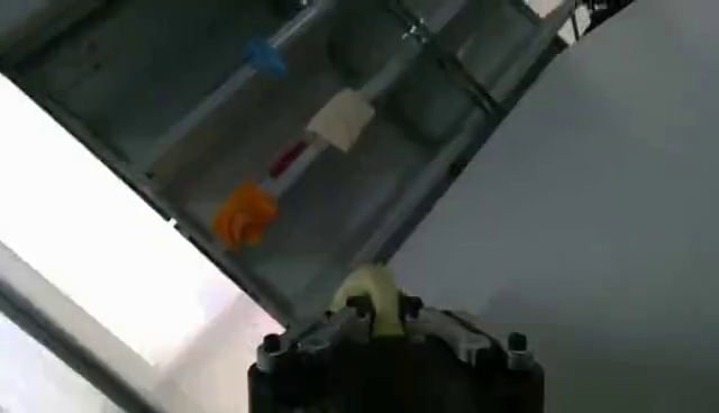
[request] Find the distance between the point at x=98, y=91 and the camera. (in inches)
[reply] 56.0 in.
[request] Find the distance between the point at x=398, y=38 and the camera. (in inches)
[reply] 50.4 in.
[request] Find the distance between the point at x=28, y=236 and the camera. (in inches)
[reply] 59.0 in.
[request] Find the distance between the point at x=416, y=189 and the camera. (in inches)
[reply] 51.1 in.
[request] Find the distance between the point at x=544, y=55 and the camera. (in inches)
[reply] 75.5 in.
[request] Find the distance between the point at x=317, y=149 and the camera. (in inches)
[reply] 48.2 in.
